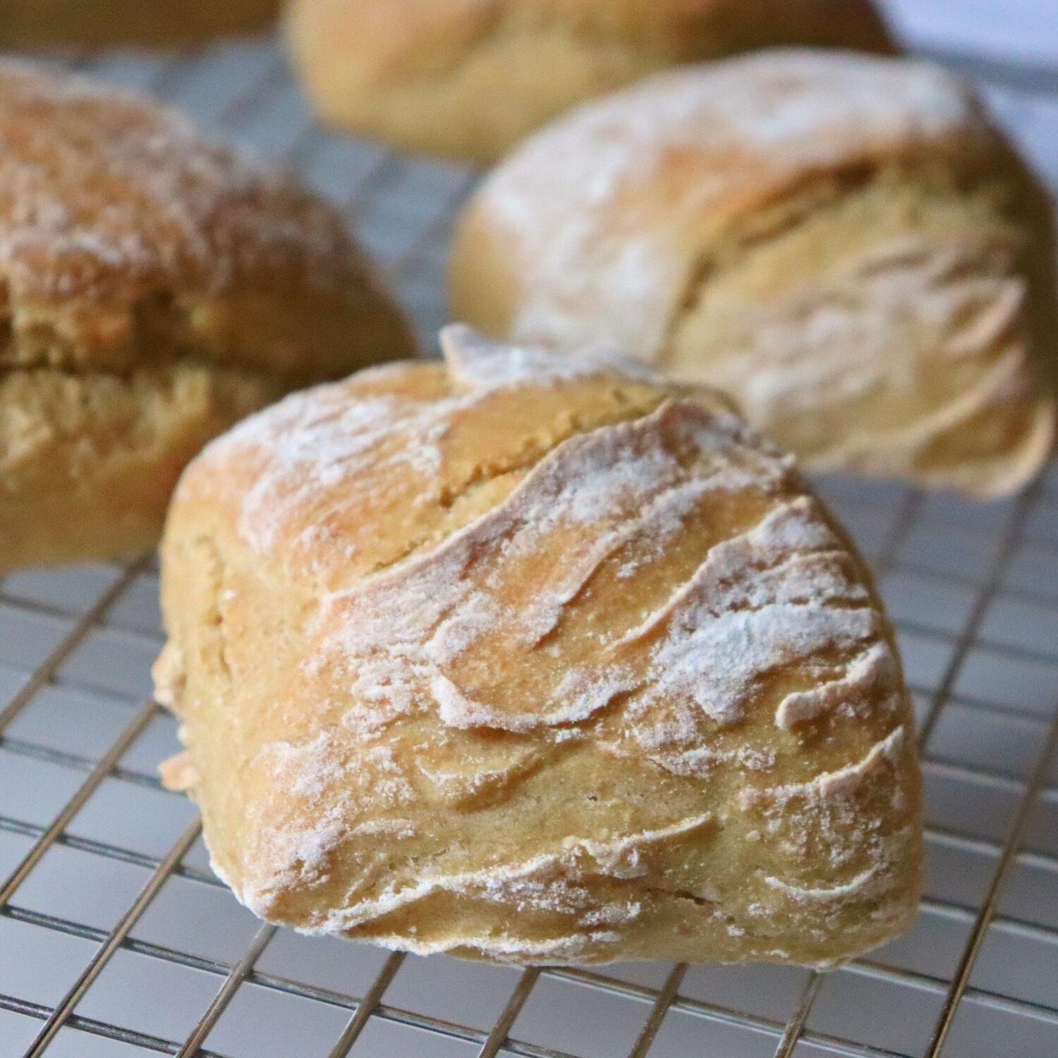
**Question:** Tell me the distance between pixel x=297, y=700 and the baked bun at pixel x=537, y=671. [centimeters] A rough figure will do. Number only.
**Answer:** 3

**Question:** How far is pixel x=256, y=303 from pixel x=613, y=762? [centimeters] A rough figure will do. Number only.
**Answer:** 10

**Question:** Relative to the camera, is pixel x=101, y=308 farther off than the baked bun at pixel x=537, y=671? Reply YES or NO.
**Answer:** YES

